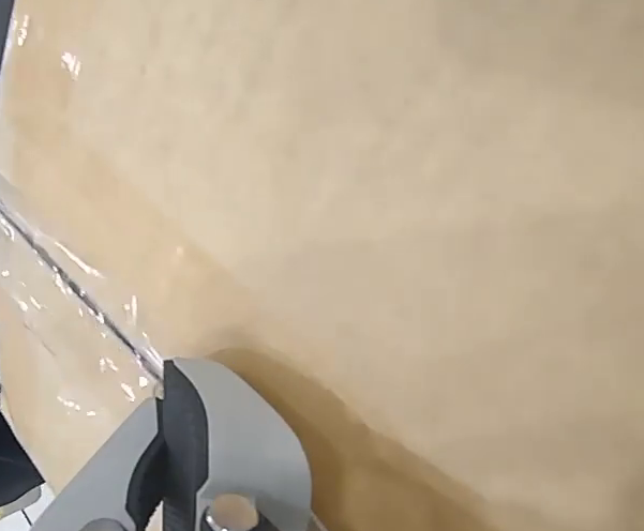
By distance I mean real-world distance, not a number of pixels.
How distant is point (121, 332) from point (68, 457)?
7.2 centimetres

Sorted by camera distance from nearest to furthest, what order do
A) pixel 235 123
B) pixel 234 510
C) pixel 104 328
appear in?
pixel 234 510
pixel 235 123
pixel 104 328

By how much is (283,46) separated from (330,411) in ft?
0.230

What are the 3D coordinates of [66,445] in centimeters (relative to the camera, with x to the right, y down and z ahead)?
(-9.4, 6.7, 17.1)

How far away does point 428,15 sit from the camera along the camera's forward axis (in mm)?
89

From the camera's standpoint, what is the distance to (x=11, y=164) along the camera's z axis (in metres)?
0.160

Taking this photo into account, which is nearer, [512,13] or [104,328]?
[512,13]

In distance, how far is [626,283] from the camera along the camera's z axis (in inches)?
3.08

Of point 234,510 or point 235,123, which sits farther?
point 235,123

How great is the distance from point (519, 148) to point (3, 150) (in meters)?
0.156

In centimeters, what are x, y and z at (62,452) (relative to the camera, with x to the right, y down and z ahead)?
(-9.8, 7.1, 17.4)

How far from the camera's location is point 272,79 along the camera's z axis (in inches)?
4.10

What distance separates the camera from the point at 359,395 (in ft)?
0.335

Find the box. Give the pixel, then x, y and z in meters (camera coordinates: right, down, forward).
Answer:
(477, 181), at (0.022, -0.012, 0.088)

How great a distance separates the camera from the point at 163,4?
0.116m

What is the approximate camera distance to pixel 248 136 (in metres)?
0.109

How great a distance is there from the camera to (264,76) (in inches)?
4.14
